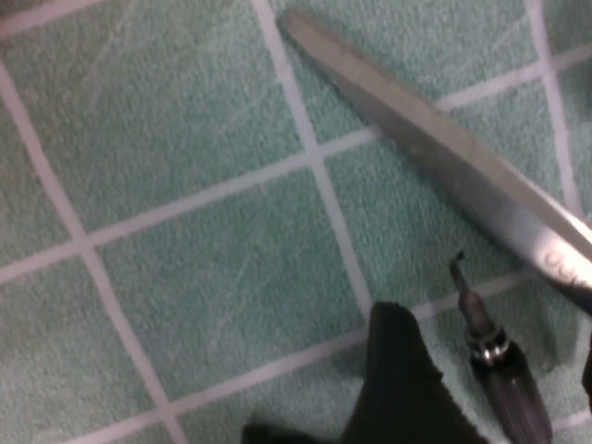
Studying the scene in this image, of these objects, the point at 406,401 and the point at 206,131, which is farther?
the point at 206,131

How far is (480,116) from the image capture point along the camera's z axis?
0.117 m

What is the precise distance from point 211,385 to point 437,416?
0.068 m

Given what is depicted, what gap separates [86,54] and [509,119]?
85mm

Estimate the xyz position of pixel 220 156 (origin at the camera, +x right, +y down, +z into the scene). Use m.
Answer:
(-0.015, -0.016, 0.114)

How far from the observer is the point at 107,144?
0.112 m

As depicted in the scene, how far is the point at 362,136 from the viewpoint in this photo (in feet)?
0.379

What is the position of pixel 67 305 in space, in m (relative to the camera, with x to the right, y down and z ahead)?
(-0.047, 0.015, 0.119)

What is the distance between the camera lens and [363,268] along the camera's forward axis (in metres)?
0.122

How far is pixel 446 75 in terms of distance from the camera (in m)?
0.114

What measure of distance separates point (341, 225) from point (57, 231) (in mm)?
58

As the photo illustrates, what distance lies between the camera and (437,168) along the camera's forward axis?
11.4 centimetres

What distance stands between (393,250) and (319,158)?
2.6 centimetres

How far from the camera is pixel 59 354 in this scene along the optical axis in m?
0.121

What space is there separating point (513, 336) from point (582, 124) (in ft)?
0.161

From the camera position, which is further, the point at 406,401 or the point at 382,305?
the point at 382,305

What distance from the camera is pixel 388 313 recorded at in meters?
0.109

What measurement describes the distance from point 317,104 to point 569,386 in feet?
0.295

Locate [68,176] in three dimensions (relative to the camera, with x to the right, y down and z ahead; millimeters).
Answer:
(-45, -12, 112)

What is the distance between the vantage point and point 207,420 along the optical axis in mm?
128
